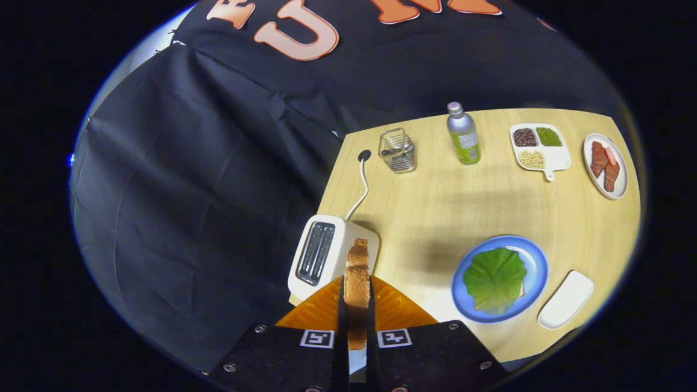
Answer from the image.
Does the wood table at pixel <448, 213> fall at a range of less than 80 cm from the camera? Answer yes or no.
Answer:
Yes.
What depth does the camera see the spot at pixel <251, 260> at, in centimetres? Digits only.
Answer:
71.6
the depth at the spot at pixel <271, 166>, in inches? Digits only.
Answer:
36.7
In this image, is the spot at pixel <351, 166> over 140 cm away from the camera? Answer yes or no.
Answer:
No.
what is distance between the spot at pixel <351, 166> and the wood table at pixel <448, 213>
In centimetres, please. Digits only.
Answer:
42.5
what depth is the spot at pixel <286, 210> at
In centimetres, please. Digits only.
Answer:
95.3
